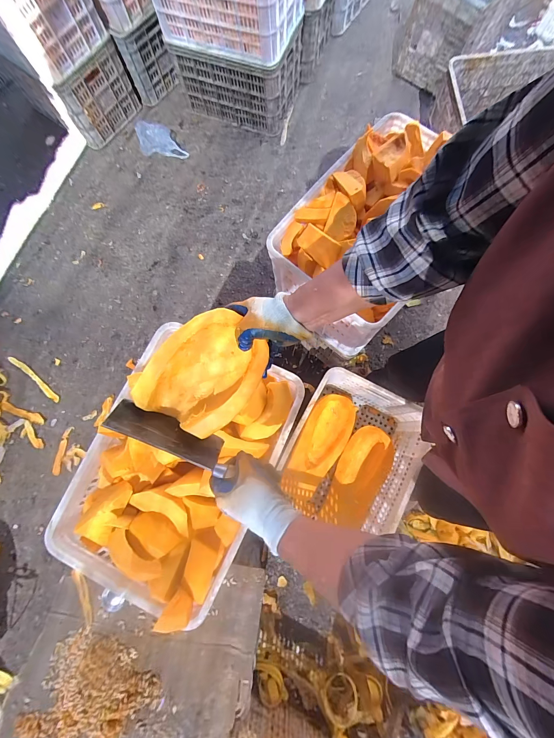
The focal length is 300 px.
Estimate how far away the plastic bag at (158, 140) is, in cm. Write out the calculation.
Edge pixels: (135, 124), (189, 156)
True size: about 30.9 cm
Size in the image = sqrt((189 - 135)^2 + (156 - 124)^2) = 63 px
Distance from the camera = focal length * true size / size in the image = 300 * 30.9 / 63 = 147.1 cm
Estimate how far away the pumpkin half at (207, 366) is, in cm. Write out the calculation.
Edge pixels: (235, 311), (142, 409)
True size: about 21.4 cm
Size in the image = sqrt((235 - 142)^2 + (409 - 311)^2) = 135 px
Distance from the camera = focal length * true size / size in the image = 300 * 21.4 / 135 = 47.6 cm
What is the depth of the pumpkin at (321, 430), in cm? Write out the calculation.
Edge pixels: (344, 395), (305, 473)
True size: about 32.6 cm
Size in the image = sqrt((344 - 305)^2 + (473 - 395)^2) = 87 px
Distance from the camera = focal length * true size / size in the image = 300 * 32.6 / 87 = 112.4 cm
